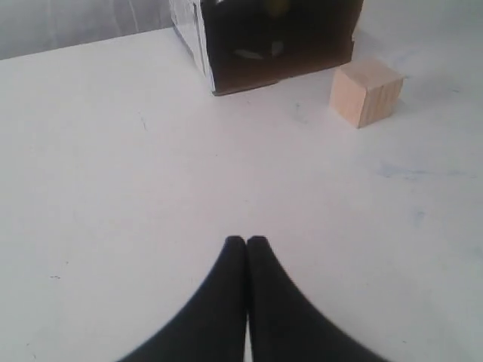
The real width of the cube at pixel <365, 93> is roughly 89 mm.
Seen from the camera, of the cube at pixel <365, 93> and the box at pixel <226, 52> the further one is the box.
